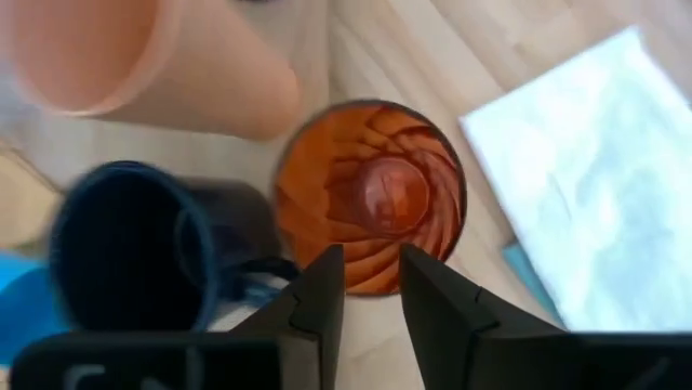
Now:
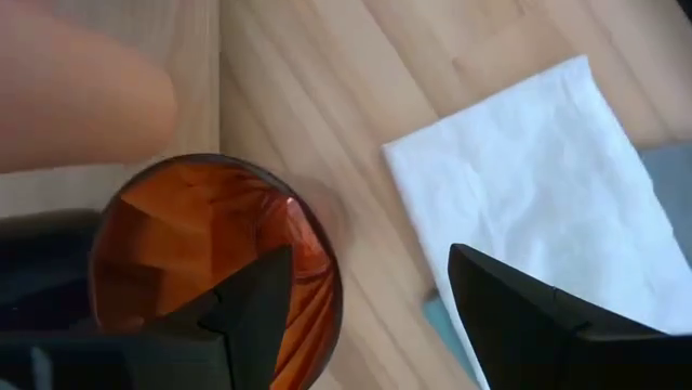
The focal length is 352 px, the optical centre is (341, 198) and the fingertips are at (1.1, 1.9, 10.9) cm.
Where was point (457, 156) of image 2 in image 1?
[526, 121]
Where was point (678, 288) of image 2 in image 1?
out of view
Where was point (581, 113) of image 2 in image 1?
[634, 76]
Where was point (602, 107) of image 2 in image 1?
[653, 70]
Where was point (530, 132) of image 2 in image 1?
[590, 97]
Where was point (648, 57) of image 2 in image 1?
out of view
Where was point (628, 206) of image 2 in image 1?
[683, 154]
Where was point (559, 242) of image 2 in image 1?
[622, 187]
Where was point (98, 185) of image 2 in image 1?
[233, 156]
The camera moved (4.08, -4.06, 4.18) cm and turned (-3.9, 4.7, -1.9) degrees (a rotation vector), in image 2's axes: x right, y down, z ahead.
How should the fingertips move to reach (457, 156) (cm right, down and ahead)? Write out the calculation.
In image 1: (526, 121)
Lens distortion: small
Corrected for the turn = (526, 121) rotated by (3.9, -4.7, 1.9) degrees = (496, 105)
Parallax in y = 105 - 156 = -51 px
Pixels from centre = 105 - 198 = -93 px
Depth = (focal length * move down - pixels from centre * move ahead) / parallax = (352 * (-4.06) - (-93) * 4.18) / (-51) = (-1429.12 - (-388.74)) / (-51) = -1040.38 / (-51) = 20.4 cm
Right of the camera = (x - centre x) * depth / focal length = (457 - 341) * 20.4 / 352 = 6.7 cm
Down from the camera = (y - centre y) * depth / focal length = (156 - 198) * 20.4 / 352 = -2.4 cm
From the fingertips = (right, down, depth) - fingertips = (6.7, -2.4, 20.4) - (1.1, 1.9, 10.9) = (5.6, -4.3, 9.5) cm
Is that point where the fingertips would close? no
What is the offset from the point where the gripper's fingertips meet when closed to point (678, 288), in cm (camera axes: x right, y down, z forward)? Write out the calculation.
In image 1: out of view, so can't triangulate
Depth ~ 18.0 cm
Right of the camera ~ 17.4 cm
Down from the camera ~ 4.7 cm
From the fingertips = (right, down, depth) - fingertips = (17.4, 4.7, 18.0) - (1.1, 1.9, 10.9) = (16.3, 2.8, 7.1) cm
Is that point where the fingertips would close? no
